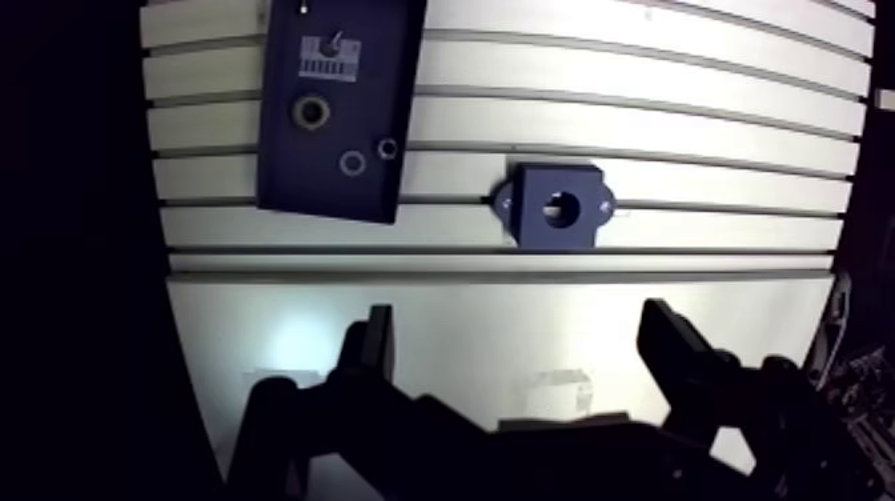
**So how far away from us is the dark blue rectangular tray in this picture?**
Roughly 17.6 inches from the viewpoint.

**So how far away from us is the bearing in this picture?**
Roughly 16.6 inches from the viewpoint.

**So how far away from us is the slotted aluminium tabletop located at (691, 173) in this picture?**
Roughly 18.3 inches from the viewpoint.

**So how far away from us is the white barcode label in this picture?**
Roughly 16.0 inches from the viewpoint.

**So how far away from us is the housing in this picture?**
Roughly 17.7 inches from the viewpoint.

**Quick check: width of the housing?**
I'd estimate 3.2 inches.

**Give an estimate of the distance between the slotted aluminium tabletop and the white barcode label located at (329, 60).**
About 14.3 inches.

